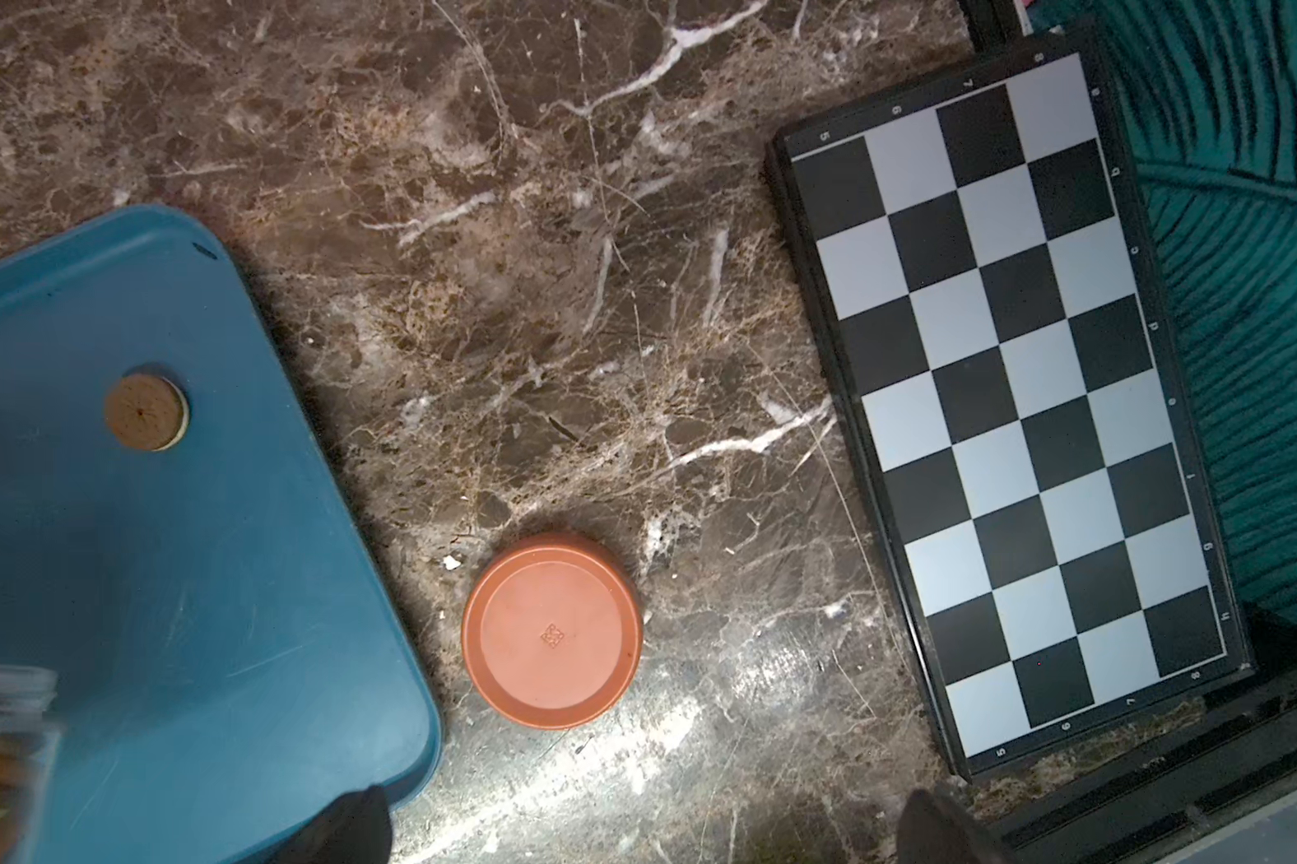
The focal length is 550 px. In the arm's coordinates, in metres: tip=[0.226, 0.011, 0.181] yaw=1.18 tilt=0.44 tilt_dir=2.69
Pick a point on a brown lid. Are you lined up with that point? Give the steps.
Brown lid: at (551, 622)
Where the gripper would land: (633, 621)
Gap right in the image ≈ -0.037 m
Gap up in the image ≈ 0.000 m
Image right, in the arm's axes = (cos(yaw), sin(yaw)) = (cos(1.18), sin(1.18)) = (0.381, 0.925)
Image up, in the arm's axes = (-sin(yaw), cos(yaw)) = (-0.925, 0.381)
Move = gap right × image right + gap up × image up = -0.037 × (0.381, 0.925) + 0.000 × (-0.925, 0.381) = (-0.014, -0.034) m
Target = tip + move = (0.226, 0.011) + (-0.014, -0.034) = (0.212, -0.023) m
Length of the move = √((-0.014)² + (-0.034)²) = 0.037 m
Lined up (within 0.02 m)? 0.037 ≥ 0.02, so no
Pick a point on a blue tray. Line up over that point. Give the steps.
Blue tray: at (178, 578)
Where the gripper would land: (633, 621)
Gap right in the image ≈ -0.206 m
Gap up in the image ≈ 0.016 m
Image right, in the arm's axes = (cos(yaw), sin(yaw)) = (cos(1.18), sin(1.18)) = (0.381, 0.925)
Image up, in the arm's axes = (-sin(yaw), cos(yaw)) = (-0.925, 0.381)
Move = gap right × image right + gap up × image up = -0.206 × (0.381, 0.925) + 0.016 × (-0.925, 0.381) = (-0.093, -0.184) m
Target = tip + move = (0.226, 0.011) + (-0.093, -0.184) = (0.133, -0.173) m
Length of the move = √((-0.093)² + (-0.184)²) = 0.206 m
Lined up to begin with (within 0.02 m)? 0.206 ≥ 0.02, so no
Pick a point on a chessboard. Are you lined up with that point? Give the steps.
Chessboard: at (957, 190)
Where the gripper would land: (633, 621)
Gap right in the image ≈ 0.133 m
Gap up in the image ≈ 0.174 m
Image right, in the arm's axes = (cos(yaw), sin(yaw)) = (cos(1.18), sin(1.18)) = (0.381, 0.925)
Image up, in the arm's axes = (-sin(yaw), cos(yaw)) = (-0.925, 0.381)
Move = gap right × image right + gap up × image up = 0.133 × (0.381, 0.925) + 0.174 × (-0.925, 0.381) = (-0.110, 0.189) m
Target = tip + move = (0.226, 0.011) + (-0.110, 0.189) = (0.116, 0.200) m
Length of the move = √((-0.110)² + 0.189²) = 0.219 m
Lined up (within 0.02 m)? 0.219 ≥ 0.02, so no
